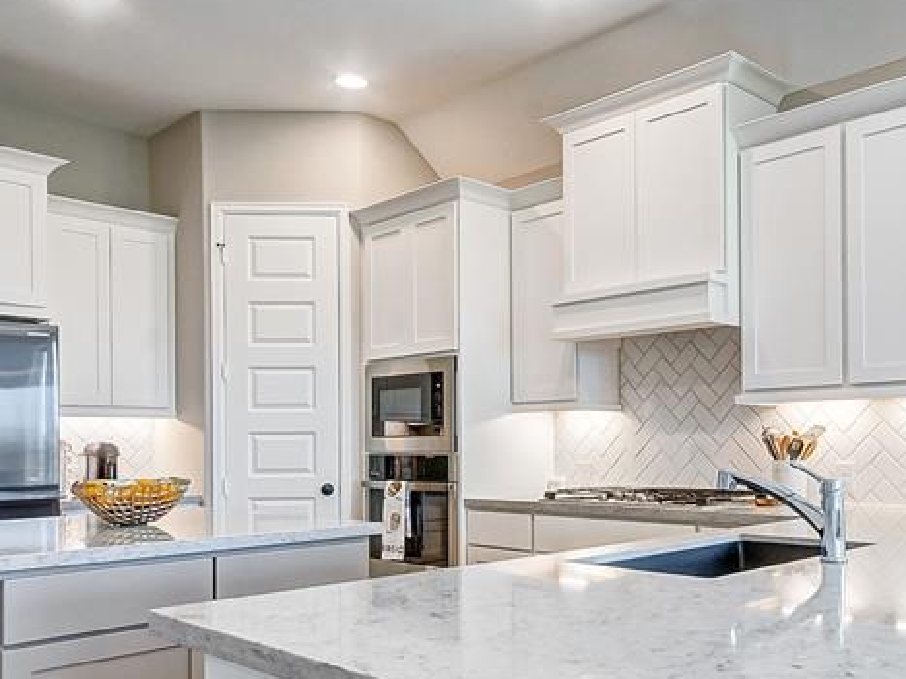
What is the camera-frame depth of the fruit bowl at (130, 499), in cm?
263.7
